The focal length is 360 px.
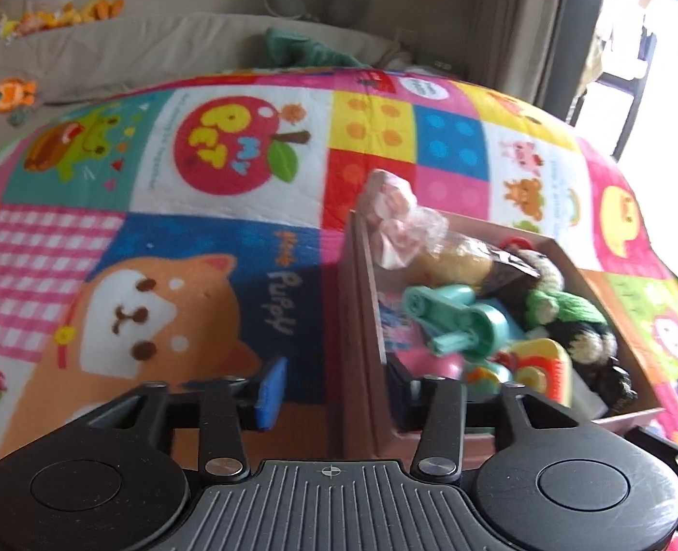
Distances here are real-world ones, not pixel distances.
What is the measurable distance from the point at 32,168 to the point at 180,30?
780 mm

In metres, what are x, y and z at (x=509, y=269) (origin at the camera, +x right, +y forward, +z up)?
(0.117, 0.228, 0.004)

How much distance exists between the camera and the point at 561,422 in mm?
73

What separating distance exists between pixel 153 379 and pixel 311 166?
25.9 cm

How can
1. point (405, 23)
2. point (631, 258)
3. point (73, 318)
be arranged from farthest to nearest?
point (405, 23), point (631, 258), point (73, 318)

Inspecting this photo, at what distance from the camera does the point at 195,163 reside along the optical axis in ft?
1.111

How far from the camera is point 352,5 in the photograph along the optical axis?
88.3 centimetres

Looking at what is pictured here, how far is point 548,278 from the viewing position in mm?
223

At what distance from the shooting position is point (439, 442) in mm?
69

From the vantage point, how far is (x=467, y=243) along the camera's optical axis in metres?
0.232

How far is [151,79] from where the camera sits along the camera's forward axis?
2.805 feet

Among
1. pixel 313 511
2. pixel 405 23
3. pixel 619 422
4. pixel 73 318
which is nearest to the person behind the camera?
pixel 313 511

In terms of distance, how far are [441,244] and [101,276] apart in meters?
0.262

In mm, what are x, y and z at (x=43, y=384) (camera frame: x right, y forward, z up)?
(-185, 163, -69)

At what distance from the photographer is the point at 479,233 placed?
0.274 m

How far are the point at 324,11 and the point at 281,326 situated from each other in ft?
3.470

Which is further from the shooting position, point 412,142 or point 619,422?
point 412,142

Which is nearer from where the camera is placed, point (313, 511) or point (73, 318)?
point (313, 511)

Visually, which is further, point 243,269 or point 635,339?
point 635,339

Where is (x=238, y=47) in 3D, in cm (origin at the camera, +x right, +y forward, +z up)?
(-27.9, 84.3, 64.2)

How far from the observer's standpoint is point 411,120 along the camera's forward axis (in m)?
0.396

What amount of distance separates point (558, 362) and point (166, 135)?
0.399m

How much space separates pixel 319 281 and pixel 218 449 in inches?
8.80
